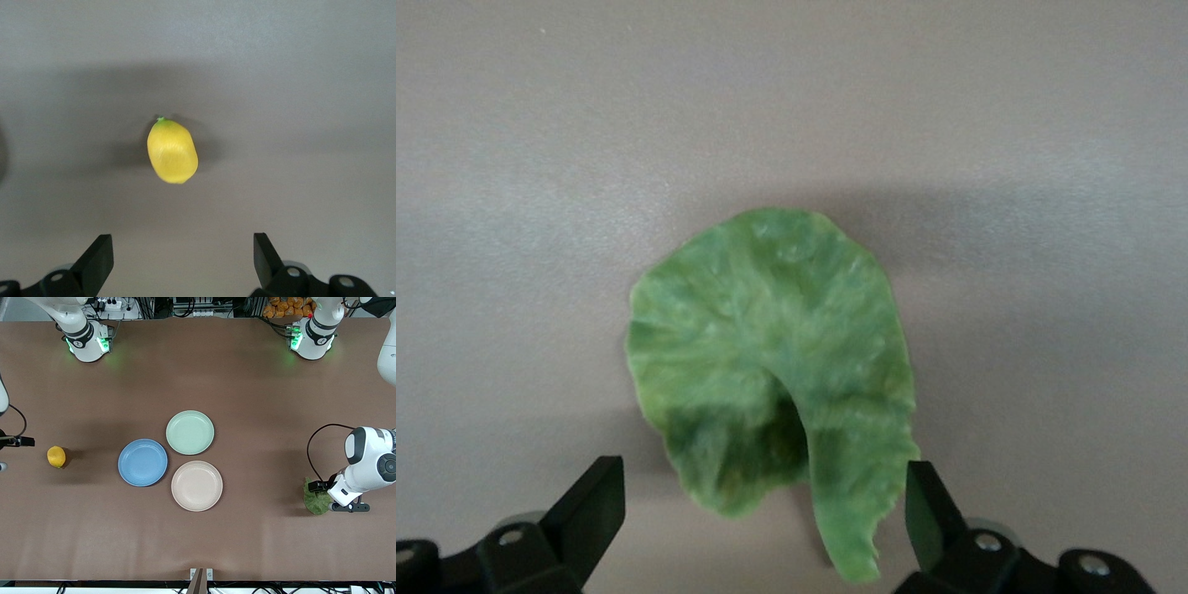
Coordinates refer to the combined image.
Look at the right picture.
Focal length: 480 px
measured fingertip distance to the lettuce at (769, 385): 37 mm
